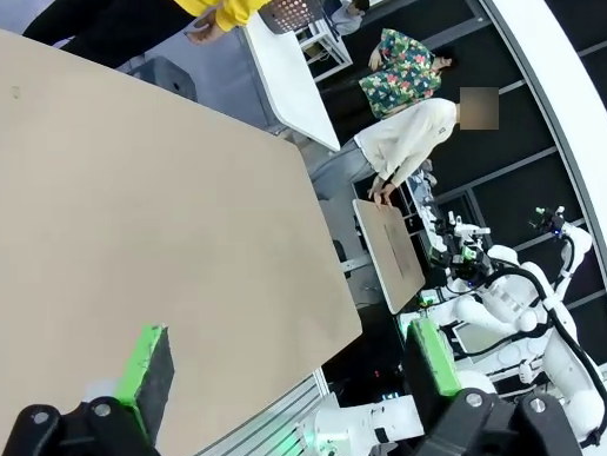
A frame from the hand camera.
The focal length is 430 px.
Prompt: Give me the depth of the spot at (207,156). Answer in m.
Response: 0.797

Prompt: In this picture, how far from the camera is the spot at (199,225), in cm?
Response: 69.9

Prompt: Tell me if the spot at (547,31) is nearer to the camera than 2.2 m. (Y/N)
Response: N

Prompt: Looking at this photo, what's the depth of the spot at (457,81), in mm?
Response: 4554

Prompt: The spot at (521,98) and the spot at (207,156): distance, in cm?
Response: 453.0

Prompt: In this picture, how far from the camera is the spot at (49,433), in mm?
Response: 82

